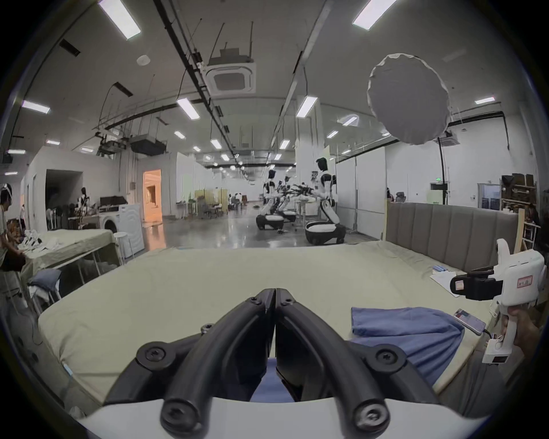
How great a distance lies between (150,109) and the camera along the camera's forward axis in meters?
3.104

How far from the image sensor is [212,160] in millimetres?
7755

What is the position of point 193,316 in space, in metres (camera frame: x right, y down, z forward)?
(-0.256, 0.305, 0.413)

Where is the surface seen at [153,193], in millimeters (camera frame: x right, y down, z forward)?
(-5778, -1274, 6257)

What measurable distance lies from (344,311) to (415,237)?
0.904 m

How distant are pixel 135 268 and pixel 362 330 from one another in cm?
110.4

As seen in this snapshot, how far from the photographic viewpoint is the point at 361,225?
10.790 ft

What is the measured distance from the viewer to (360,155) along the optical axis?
3076 millimetres

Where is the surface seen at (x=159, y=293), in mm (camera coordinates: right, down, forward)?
(-466, 296, 503)

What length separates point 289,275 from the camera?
741 mm

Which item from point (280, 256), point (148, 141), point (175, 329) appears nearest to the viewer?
point (175, 329)

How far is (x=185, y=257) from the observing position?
3.079 feet

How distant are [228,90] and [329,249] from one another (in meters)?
3.703

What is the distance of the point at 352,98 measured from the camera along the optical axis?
5.115m

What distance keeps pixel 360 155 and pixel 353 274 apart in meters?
3.268

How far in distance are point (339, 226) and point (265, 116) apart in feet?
22.283

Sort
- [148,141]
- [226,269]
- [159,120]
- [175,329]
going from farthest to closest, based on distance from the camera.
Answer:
[159,120], [148,141], [226,269], [175,329]

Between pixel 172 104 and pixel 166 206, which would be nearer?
pixel 172 104

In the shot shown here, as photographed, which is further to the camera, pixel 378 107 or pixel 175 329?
pixel 378 107

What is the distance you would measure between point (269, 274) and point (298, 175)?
19.613 ft

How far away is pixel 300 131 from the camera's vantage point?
235.53 inches

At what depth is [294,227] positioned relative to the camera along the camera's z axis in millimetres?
4561

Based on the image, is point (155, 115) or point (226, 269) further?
point (155, 115)
